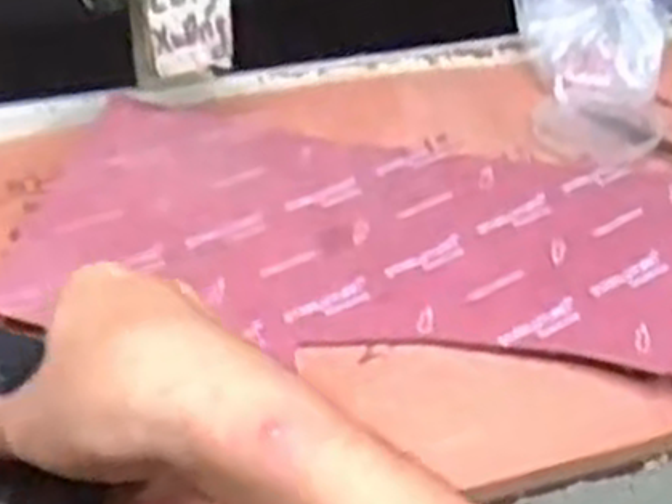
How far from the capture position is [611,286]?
1.788 feet

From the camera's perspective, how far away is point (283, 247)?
1.891ft

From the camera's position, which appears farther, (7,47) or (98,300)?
(7,47)

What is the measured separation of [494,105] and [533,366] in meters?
0.215

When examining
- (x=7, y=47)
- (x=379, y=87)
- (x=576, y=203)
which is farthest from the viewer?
(x=7, y=47)

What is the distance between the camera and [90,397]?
374 millimetres

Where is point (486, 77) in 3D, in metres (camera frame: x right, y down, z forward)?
(0.089, -0.102, 0.705)

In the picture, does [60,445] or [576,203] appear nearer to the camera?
[60,445]

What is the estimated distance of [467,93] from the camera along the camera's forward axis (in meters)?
0.691

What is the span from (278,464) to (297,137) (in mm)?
332

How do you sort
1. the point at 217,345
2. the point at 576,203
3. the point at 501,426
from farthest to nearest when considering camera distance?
the point at 576,203 → the point at 501,426 → the point at 217,345

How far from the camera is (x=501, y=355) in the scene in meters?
0.520

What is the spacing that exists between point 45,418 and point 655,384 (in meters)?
0.256

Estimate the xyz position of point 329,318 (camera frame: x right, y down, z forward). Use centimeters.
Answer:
(-0.2, 3.0, 53.9)

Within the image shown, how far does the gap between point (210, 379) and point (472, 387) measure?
18.3 centimetres

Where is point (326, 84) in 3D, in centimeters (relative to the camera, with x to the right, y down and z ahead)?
(-0.5, -9.4, 68.6)

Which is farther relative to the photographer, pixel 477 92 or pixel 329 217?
pixel 477 92

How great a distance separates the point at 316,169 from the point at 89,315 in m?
0.247

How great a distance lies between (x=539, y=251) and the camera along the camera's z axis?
0.569m

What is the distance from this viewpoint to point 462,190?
2.006ft

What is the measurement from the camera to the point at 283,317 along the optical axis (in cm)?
53.9

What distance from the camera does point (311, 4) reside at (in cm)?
176.9

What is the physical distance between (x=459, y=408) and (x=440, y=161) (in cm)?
17.2
